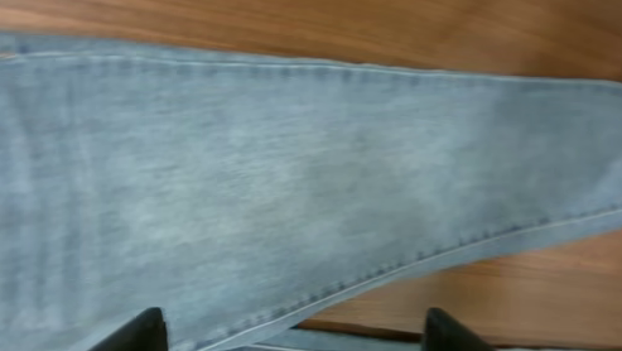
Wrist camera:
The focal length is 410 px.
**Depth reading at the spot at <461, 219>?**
37.8 centimeters

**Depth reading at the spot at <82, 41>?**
26.5 centimeters

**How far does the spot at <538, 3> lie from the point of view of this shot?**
38.6 centimeters

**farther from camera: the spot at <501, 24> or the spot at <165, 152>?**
the spot at <501, 24>

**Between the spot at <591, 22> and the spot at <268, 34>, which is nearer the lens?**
the spot at <268, 34>

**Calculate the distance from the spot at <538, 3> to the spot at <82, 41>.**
38.7 centimeters

